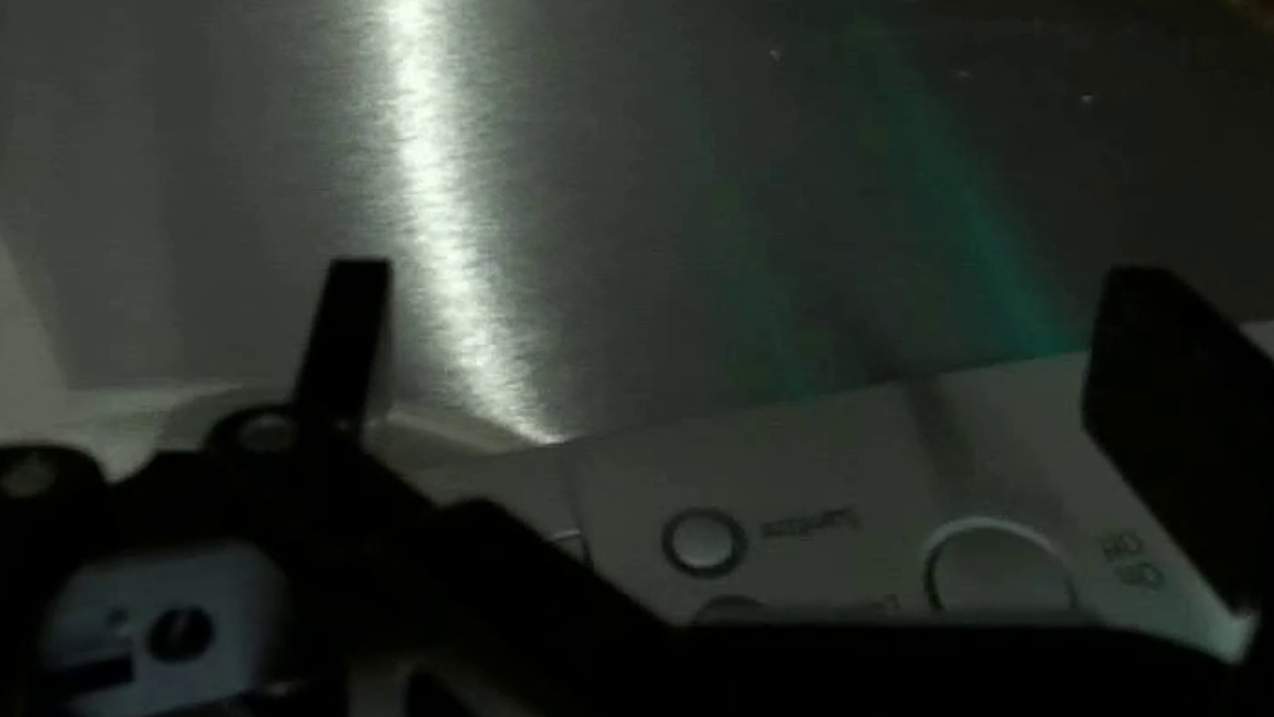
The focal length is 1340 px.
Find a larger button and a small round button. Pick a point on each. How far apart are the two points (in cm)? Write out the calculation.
Larger button: pixel (994, 569), depth: about 20.4 cm
Small round button: pixel (702, 543), depth: about 21.1 cm
Gap in the image plane: about 4.3 cm
Depth gap = 21.1 - 20.4 = 0.7 cm
Straight-line distance = sqrt(gap in the image plane^2 + depth gap^2) = sqrt(4.3^2 + 0.7^2) = 4.4 cm
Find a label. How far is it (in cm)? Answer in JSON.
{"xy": [1133, 560], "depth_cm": 20.4}
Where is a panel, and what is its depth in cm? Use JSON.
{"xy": [842, 464], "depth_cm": 22.1}
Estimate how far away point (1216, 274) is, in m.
0.271
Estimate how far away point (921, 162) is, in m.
0.312
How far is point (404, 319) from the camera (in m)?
0.290
